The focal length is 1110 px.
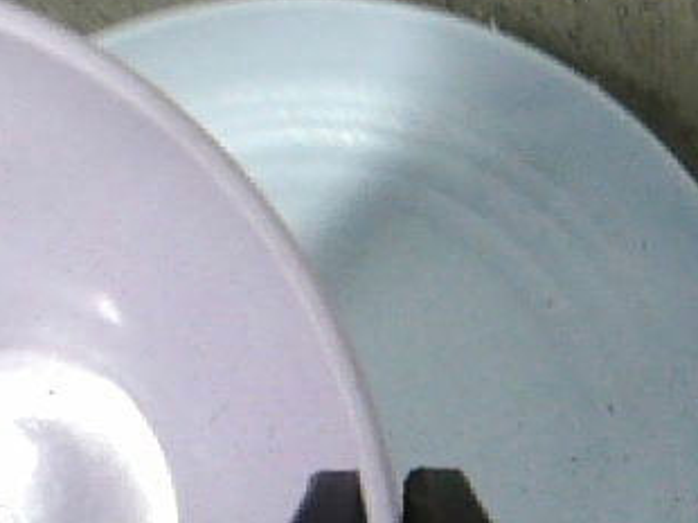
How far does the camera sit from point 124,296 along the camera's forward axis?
0.525 ft

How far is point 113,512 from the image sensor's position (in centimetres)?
16.4

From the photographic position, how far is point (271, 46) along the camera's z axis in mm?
267

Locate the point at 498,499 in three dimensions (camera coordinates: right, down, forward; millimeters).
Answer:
(30, 48, 222)

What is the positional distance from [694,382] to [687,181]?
0.040m

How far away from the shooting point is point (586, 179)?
233 millimetres

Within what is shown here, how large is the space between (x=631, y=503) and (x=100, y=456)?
0.107 meters

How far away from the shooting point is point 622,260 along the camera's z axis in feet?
0.749

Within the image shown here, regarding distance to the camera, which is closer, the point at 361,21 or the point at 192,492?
the point at 192,492

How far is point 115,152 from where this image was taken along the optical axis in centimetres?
14.7

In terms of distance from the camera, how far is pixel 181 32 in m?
0.274

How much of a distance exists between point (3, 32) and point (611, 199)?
0.135 m

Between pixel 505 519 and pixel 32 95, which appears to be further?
pixel 505 519

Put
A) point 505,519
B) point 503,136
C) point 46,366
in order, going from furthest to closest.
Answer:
point 503,136
point 505,519
point 46,366

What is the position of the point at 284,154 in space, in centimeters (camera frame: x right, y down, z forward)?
(-1.5, -2.5, 26.4)

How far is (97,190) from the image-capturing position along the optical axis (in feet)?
0.498

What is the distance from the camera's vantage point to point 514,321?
0.235 metres

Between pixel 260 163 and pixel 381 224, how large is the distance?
35mm

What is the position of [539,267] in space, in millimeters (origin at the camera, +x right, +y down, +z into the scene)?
(41, 1, 237)

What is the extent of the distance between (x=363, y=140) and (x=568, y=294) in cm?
6.1

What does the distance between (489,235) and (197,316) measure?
4.04 inches

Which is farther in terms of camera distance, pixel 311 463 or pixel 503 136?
pixel 503 136

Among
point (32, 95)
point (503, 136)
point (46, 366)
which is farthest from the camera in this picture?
point (503, 136)
